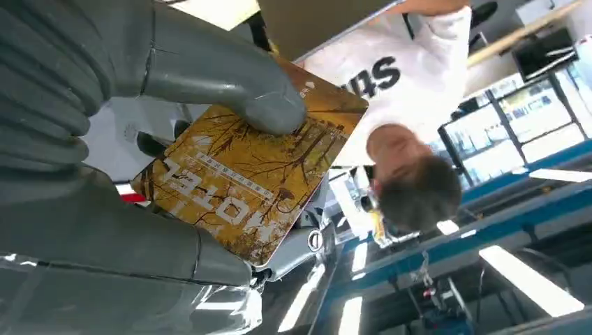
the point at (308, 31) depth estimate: 13.0 inches
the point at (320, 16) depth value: 13.0 inches
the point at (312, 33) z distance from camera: 13.0 inches
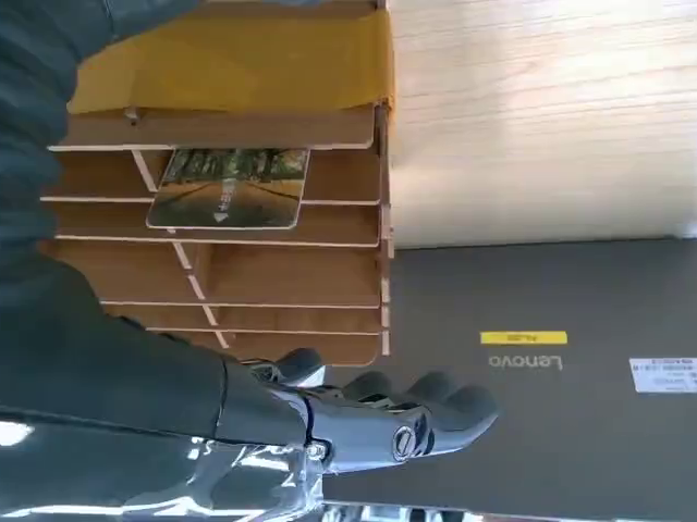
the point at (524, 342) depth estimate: 15.9 inches
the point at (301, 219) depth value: 9.0 inches
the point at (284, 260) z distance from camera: 10.7 inches
